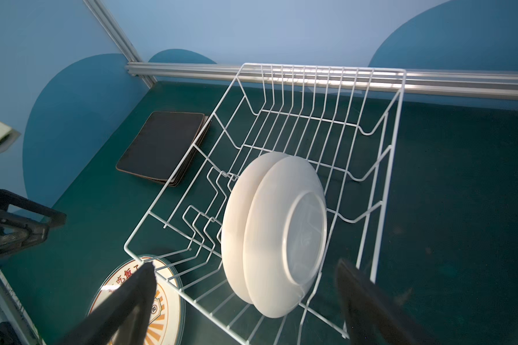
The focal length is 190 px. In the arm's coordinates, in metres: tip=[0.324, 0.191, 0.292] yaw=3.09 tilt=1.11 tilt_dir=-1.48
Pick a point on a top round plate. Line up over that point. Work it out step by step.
Top round plate: pixel (165, 328)
Spot straight below the gripper: (276, 291)
Gap right in the picture ~ -0.207 m
Gap up in the picture ~ -0.040 m
Picture right, in the arm's axes = (cos(yaw), sin(yaw)) = (cos(3.09), sin(3.09)) = (-0.999, 0.052)
Picture up, in the arm's axes = (-sin(yaw), cos(yaw)) = (-0.052, -0.999)
Move = gap right * picture right + gap up * picture up = -0.207 * (-0.999, 0.052) + (-0.040) * (-0.052, -0.999) = (0.209, 0.029) m
Goal = tip + move = (0.324, 0.191) + (0.209, 0.029) = (0.533, 0.220) m
Length of the move = sqrt(0.209**2 + 0.029**2) = 0.211 m
Lined up before moving (within 0.02 m)? 0.211 >= 0.02, so no
